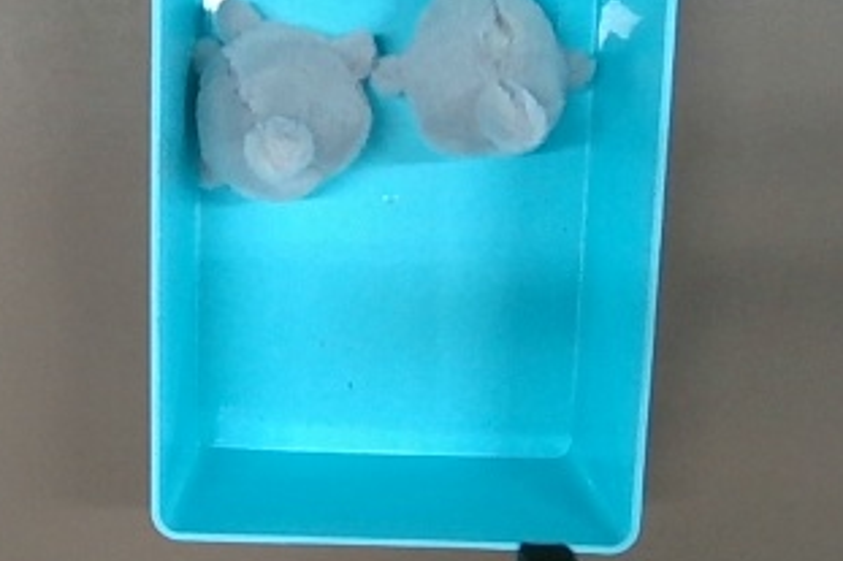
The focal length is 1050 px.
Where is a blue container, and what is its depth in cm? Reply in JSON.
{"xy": [405, 356], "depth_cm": 61.2}
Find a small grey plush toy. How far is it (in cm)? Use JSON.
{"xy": [283, 112], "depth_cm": 51.6}
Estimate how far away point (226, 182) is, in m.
0.56
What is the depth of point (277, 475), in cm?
58.9
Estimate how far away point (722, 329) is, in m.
0.60
